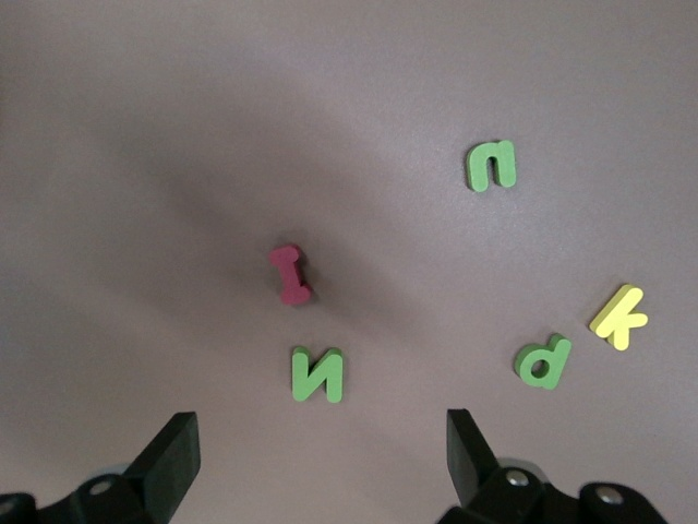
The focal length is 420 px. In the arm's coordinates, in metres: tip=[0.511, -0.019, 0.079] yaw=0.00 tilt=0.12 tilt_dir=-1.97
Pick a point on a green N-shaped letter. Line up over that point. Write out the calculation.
Green N-shaped letter: at (328, 371)
Going straight down, the gripper lands at: (337, 333)
Gap right in the picture ≈ -0.005 m
Gap up in the picture ≈ -0.021 m
Picture right, in the arm's axes = (cos(yaw), sin(yaw)) = (cos(0.00), sin(0.00)) = (1.000, 0.000)
Picture up, in the arm's axes = (-sin(yaw), cos(yaw)) = (0.000, 1.000)
Move = gap right · picture right + gap up · picture up = -0.005 · (1.000, 0.000) + (-0.021) · (0.000, 1.000) = (-0.005, -0.021) m
New position = tip + move = (0.511, -0.019) + (-0.005, -0.021) = (0.506, -0.040) m
Distance to move = √((-0.005)² + (-0.021)²) = 0.022 m
Lined up already (within 0.02 m)? 0.022 ≥ 0.02, so no
